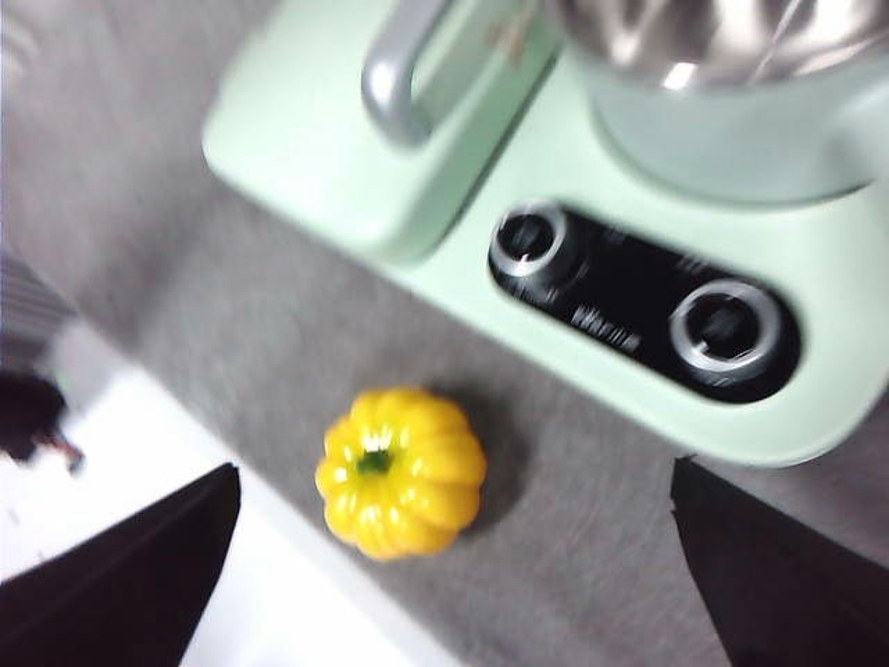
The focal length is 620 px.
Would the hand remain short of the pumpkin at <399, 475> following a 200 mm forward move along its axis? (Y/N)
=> N
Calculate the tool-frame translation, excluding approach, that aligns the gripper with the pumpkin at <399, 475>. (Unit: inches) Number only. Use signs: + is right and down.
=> (-1.0, 3.6)
